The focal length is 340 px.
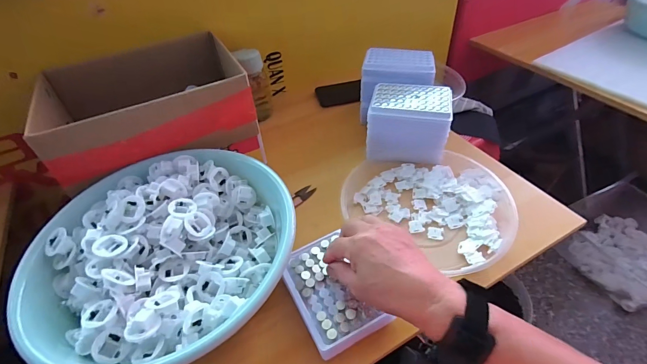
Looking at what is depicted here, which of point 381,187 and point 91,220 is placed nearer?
point 91,220

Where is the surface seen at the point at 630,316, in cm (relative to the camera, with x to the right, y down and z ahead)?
(86.1, 37.5, 94.3)

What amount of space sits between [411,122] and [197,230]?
14.82 inches

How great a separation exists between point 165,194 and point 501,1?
1.172 m

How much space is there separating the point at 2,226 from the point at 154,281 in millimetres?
488

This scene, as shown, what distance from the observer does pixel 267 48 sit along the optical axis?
3.917 ft

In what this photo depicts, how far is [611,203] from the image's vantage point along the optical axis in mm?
1110

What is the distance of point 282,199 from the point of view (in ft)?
1.456

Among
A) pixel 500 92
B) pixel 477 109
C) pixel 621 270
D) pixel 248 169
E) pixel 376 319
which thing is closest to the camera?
pixel 376 319

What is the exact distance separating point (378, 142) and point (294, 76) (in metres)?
0.734

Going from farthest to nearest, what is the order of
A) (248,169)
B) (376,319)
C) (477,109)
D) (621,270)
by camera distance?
(621,270), (477,109), (248,169), (376,319)

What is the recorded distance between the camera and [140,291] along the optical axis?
389 mm

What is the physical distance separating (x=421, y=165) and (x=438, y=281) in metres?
0.309

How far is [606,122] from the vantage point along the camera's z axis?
126.6 cm

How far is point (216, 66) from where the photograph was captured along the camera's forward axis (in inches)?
29.75

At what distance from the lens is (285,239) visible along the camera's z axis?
400 mm

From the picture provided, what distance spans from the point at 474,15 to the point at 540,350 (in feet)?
3.462

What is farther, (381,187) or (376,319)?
(381,187)

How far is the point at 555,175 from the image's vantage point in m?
1.047

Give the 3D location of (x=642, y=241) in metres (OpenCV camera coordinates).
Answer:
(1.006, 0.187, 1.062)

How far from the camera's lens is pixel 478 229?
496 mm

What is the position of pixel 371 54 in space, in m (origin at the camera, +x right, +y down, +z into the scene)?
(0.097, -0.257, 0.681)

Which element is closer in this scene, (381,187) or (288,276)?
(288,276)
